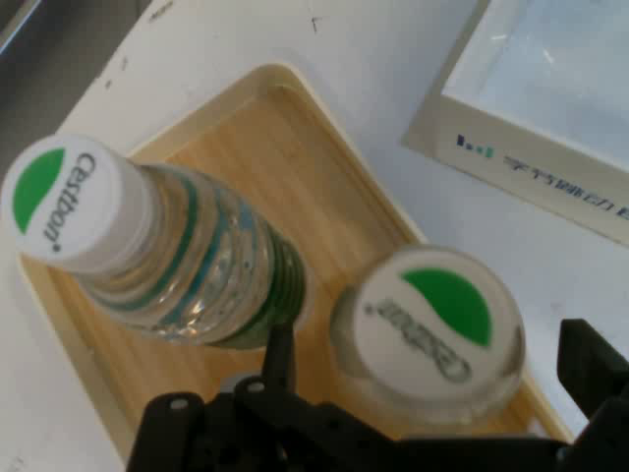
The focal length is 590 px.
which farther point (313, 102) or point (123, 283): point (313, 102)
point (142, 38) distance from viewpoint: 0.368 m
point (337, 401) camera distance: 0.302 m
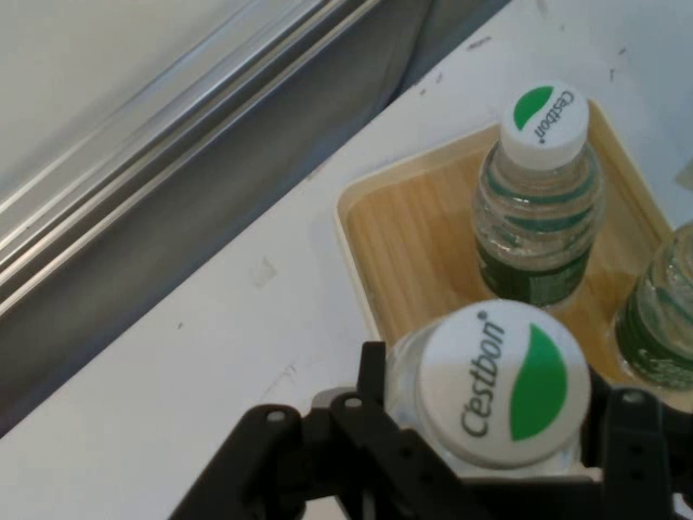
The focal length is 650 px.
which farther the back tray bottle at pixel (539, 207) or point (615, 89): point (615, 89)
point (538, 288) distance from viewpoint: 0.343 m
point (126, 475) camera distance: 0.443 m
